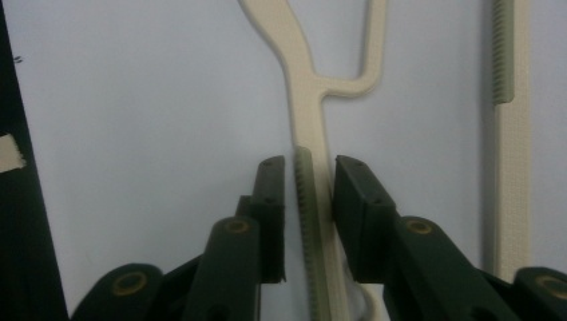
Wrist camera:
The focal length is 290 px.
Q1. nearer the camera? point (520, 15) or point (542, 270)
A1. point (542, 270)

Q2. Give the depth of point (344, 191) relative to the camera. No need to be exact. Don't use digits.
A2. eighty-nine millimetres

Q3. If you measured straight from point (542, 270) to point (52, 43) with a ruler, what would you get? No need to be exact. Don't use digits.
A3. one hundred fifty-five millimetres

